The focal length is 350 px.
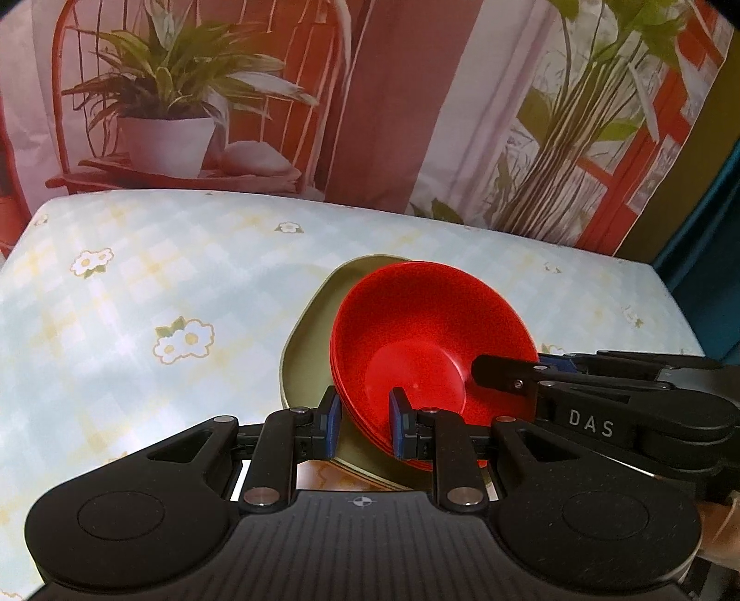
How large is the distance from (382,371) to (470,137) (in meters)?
0.336

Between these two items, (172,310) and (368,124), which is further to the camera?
(368,124)

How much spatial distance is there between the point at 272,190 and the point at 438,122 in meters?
0.231

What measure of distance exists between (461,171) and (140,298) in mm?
401

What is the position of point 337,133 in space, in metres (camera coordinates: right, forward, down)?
(-0.030, 0.379, -0.215)

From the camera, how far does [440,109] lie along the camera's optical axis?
0.352m

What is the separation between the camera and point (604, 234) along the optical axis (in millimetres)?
471

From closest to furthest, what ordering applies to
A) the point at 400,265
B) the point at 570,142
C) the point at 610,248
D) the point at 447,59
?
the point at 400,265
the point at 447,59
the point at 570,142
the point at 610,248

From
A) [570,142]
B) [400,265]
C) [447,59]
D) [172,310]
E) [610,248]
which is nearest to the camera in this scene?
[400,265]

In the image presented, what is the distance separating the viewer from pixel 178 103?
0.315 m

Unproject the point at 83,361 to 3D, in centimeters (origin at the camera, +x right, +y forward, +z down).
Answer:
(-20.5, 19.0, 3.7)

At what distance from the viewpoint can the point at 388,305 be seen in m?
0.202

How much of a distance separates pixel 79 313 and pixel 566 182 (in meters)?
0.592

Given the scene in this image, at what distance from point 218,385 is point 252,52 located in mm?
339

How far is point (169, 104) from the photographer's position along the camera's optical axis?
1.024 ft

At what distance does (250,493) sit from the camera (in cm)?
6.0

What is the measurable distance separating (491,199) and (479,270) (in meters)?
0.168

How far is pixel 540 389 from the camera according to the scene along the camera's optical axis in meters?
0.137

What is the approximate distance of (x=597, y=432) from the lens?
4.08 inches

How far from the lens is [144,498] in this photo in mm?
51

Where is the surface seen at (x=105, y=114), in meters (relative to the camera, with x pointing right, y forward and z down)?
(-0.339, 0.302, -0.260)

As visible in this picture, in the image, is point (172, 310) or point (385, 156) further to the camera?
point (385, 156)

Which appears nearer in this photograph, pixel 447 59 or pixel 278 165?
pixel 447 59
